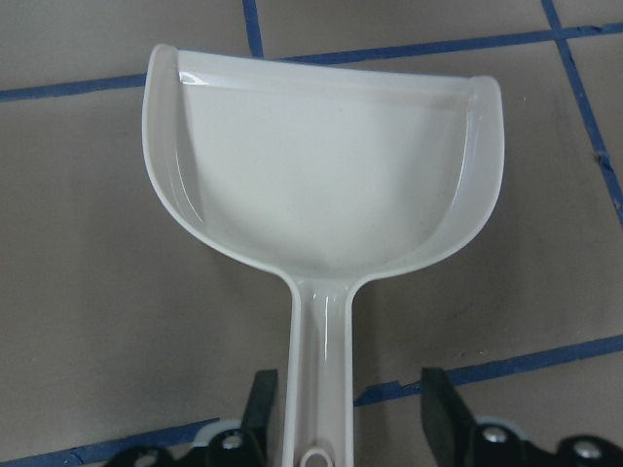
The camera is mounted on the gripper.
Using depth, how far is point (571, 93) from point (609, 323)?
17.1 cm
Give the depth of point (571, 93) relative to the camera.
34.1 cm
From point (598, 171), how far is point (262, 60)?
25.3 cm
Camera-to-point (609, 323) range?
29.6 cm
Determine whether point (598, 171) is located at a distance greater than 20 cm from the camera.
yes
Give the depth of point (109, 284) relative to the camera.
28.0 cm
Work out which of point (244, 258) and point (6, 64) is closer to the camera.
point (244, 258)
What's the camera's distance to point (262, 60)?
31.6 cm
